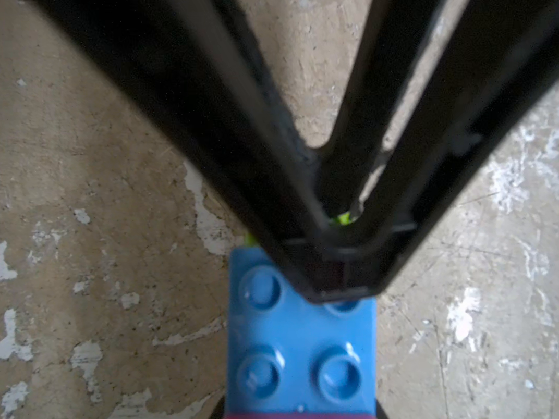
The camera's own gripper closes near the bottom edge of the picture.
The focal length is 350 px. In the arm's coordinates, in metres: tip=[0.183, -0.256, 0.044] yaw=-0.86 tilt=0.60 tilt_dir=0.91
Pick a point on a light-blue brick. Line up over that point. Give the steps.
Light-blue brick: pixel (304, 346)
Going straight down, the gripper lands at: (315, 373)
Gap right in the picture ≈ 0.004 m
Gap up in the picture ≈ 0.023 m
Picture right, in the arm's axes = (cos(yaw), sin(yaw)) = (cos(-0.86), sin(-0.86)) = (0.652, -0.758)
Picture up, in the arm's axes = (-sin(yaw), cos(yaw)) = (0.758, 0.652)
Move = gap right × picture right + gap up × picture up = 0.004 × (0.652, -0.758) + 0.023 × (0.758, 0.652) = (0.020, 0.012) m
Target = tip + move = (0.183, -0.256) + (0.020, 0.012) = (0.203, -0.244) m
Length of the move = √(0.020² + 0.012²) = 0.023 m
Already lined up (within 0.02 m)? 0.023 ≥ 0.02, so no
